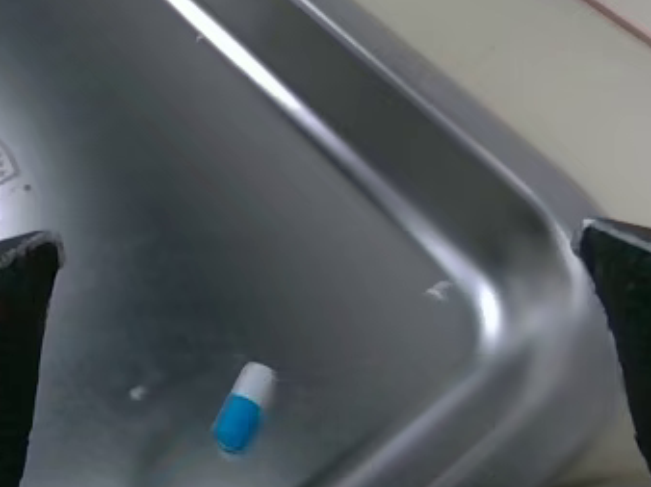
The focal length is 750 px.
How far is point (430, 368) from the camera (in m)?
0.171
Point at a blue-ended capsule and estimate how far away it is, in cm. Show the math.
Pixel: (237, 422)
Edge pixels: (225, 448), (266, 366)
Size in the image = √((266 - 225)² + (448 - 366)²) = 92 px
True size ≈ 2.1 cm
Depth = focal length · true size / size in the image = 750 · 2.1 / 92 = 17.1 cm
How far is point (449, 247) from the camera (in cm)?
18.7
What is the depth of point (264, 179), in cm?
20.7
